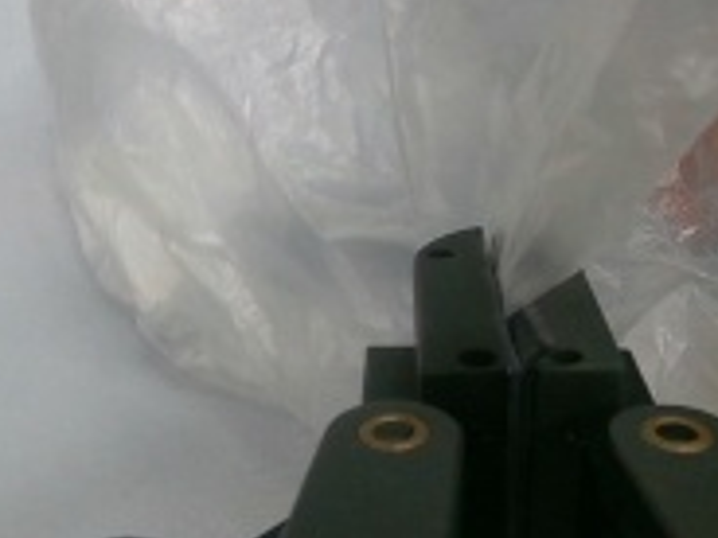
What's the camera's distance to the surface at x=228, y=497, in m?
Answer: around 0.180 meters
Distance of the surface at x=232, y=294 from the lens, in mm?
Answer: around 203 millimeters
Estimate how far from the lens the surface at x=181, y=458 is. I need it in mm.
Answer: around 184 millimeters
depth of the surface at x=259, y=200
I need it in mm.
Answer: around 214 millimeters
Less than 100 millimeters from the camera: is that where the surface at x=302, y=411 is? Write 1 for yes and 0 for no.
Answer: 0
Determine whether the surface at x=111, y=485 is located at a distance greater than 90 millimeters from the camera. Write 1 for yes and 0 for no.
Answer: 1
